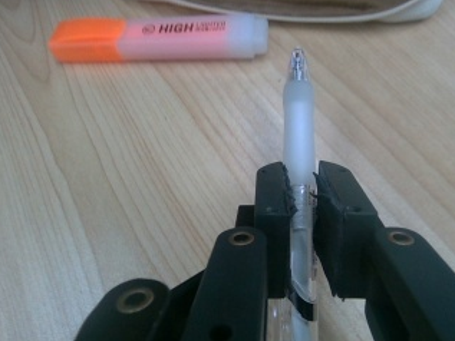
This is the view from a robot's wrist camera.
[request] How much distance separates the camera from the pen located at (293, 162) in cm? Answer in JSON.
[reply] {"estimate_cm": 9.5}
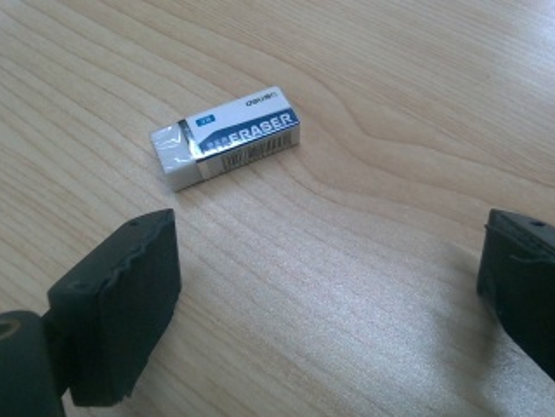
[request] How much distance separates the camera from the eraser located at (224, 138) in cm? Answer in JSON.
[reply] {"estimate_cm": 11.5}
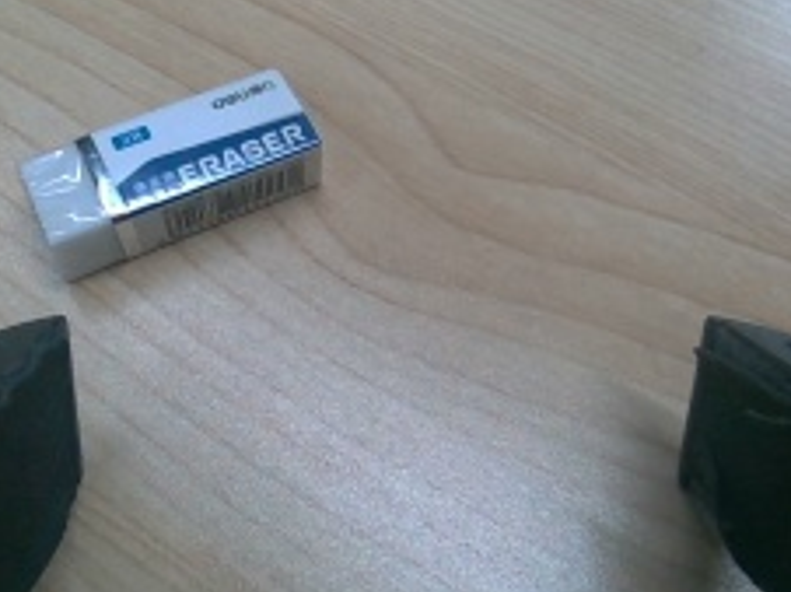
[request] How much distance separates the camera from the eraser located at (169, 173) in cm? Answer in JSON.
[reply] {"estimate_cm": 11.5}
